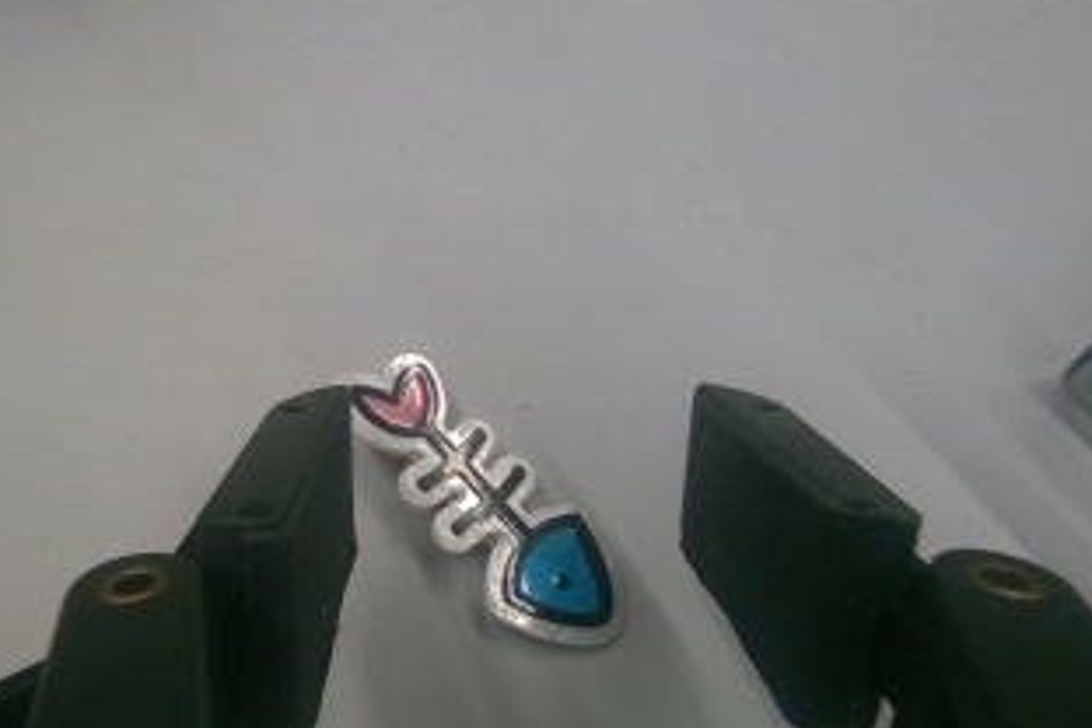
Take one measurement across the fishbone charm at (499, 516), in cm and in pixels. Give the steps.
Real span: about 5.9 cm
Edge pixels: (388, 368), (596, 645)
Apparent span = sqrt((596 - 388)^2 + (645 - 368)^2) = 346 px
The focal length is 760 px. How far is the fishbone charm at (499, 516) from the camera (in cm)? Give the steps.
Depth = focal length * real span / apparent span = 760 * 5.9 / 346 = 13.0 cm
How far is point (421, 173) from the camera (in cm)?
16.8
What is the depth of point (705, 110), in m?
0.18
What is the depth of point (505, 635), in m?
0.11
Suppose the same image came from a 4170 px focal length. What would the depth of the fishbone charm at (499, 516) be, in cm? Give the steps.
Depth = focal length * real span / apparent span = 4170 * 5.9 / 346 = 71.1 cm
